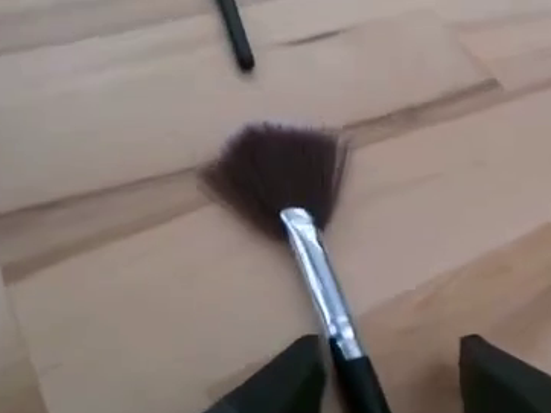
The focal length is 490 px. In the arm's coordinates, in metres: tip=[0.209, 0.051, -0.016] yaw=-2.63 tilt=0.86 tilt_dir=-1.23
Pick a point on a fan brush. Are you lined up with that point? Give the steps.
Fan brush: at (311, 272)
Spot straight below the gripper: (389, 365)
Gap right in the picture ≈ -0.019 m
Gap up in the picture ≈ 0.019 m
Picture right, in the arm's axes = (cos(yaw), sin(yaw)) = (cos(-2.63), sin(-2.63)) = (-0.872, -0.490)
Picture up, in the arm's axes = (-sin(yaw), cos(yaw)) = (0.490, -0.872)
Move = gap right × picture right + gap up × picture up = -0.019 × (-0.872, -0.490) + 0.019 × (0.490, -0.872) = (0.026, -0.007) m
Goal = tip + move = (0.209, 0.051) + (0.026, -0.007) = (0.235, 0.044) m
Length of the move = √(0.026² + (-0.007)²) = 0.027 m
Lined up (within 0.02 m)? 0.027 ≥ 0.02, so no
